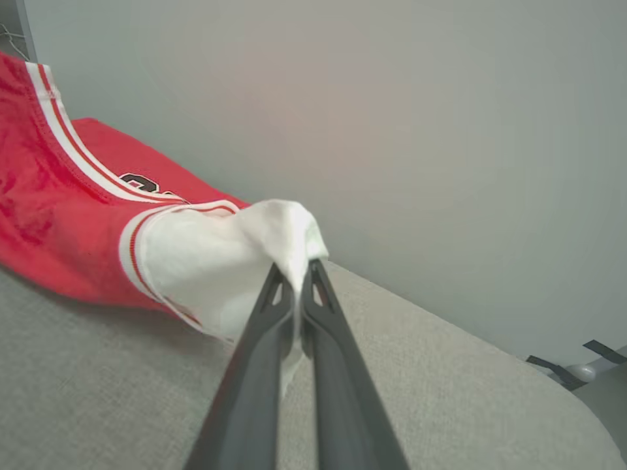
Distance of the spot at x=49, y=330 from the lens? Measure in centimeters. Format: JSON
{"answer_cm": 19.6}
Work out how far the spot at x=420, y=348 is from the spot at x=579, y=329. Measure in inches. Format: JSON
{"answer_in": 14.4}
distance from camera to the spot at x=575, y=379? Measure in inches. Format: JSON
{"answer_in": 22.3}
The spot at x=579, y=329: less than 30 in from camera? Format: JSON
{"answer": true}
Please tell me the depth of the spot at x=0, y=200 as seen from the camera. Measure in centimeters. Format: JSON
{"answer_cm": 20.9}
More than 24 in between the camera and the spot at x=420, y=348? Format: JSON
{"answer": false}
